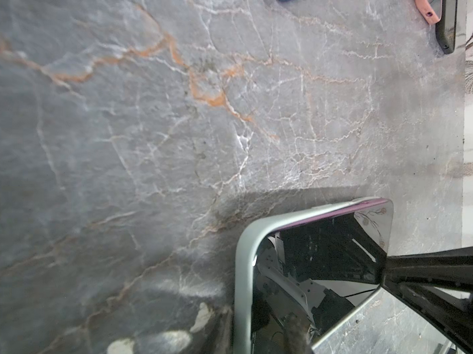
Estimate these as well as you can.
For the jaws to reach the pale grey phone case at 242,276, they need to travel 4 millimeters left, 18 millimeters up and 9 millimeters forward.
